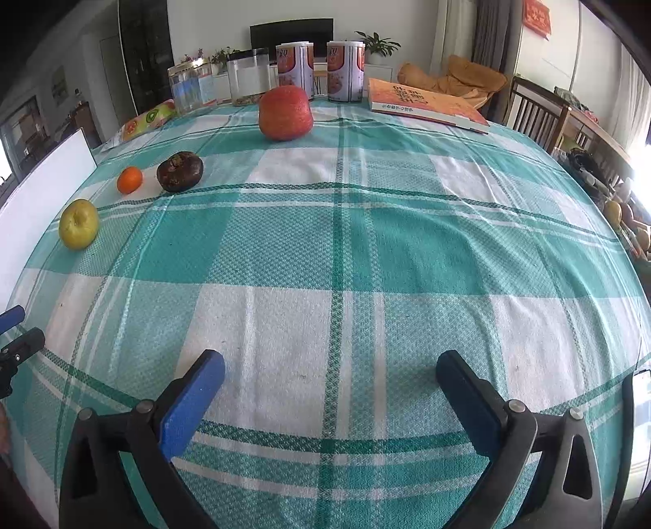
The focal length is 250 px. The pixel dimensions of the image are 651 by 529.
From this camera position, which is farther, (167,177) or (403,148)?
(403,148)

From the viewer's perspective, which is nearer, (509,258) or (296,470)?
(296,470)

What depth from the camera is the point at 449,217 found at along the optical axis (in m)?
0.170

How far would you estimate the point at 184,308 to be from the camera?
0.410ft

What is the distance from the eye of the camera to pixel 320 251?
0.491 ft

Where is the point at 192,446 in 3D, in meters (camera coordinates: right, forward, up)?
(-0.062, 0.082, -0.075)

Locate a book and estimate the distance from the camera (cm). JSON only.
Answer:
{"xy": [423, 105], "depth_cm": 30.5}

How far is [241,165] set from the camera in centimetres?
21.6

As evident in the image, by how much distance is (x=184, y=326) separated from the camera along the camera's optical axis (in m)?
0.118

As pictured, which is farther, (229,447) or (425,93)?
(425,93)

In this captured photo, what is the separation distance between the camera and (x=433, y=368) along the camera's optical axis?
10.7 centimetres

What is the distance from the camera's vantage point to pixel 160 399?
0.064 meters

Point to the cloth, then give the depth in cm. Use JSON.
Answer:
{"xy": [366, 252], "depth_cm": 14.9}

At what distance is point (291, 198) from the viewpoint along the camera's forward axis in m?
0.180

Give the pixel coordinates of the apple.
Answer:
[78, 224]

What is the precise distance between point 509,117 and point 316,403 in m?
2.434

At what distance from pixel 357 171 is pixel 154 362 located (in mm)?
207

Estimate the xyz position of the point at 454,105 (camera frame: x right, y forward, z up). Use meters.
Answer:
(0.223, 0.324, 0.311)

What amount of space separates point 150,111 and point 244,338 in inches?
22.10
